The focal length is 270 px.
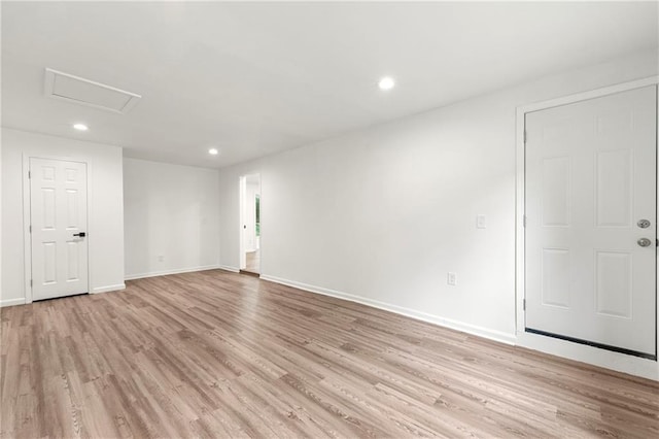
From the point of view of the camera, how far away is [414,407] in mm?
1738

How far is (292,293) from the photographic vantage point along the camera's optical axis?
4.43 m

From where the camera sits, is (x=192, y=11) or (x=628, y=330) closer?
(x=192, y=11)

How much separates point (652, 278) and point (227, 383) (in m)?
3.27

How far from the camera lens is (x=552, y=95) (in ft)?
7.87

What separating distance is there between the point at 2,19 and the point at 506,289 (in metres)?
4.28

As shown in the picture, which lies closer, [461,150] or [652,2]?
[652,2]

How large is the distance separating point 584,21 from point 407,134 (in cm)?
175

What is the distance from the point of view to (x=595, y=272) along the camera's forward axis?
2232 mm

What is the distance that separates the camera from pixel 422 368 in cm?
219

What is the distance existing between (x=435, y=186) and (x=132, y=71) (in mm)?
3101

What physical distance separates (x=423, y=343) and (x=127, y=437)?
2326mm

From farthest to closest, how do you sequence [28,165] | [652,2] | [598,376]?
[28,165] > [598,376] > [652,2]

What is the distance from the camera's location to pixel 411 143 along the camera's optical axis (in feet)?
10.8

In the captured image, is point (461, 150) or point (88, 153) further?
point (88, 153)

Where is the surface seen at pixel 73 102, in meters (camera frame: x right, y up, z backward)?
(-2.67, 1.22, -2.82)

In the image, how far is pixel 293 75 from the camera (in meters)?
2.36

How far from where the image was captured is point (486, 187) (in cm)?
274

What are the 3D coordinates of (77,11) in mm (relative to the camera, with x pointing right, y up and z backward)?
(-1507, 1242, -1614)

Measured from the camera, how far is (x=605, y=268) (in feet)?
7.20

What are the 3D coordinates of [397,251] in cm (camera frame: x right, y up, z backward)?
(87, -41, -343)

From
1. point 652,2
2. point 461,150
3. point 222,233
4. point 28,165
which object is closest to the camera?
point 652,2

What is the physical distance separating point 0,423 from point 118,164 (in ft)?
13.5
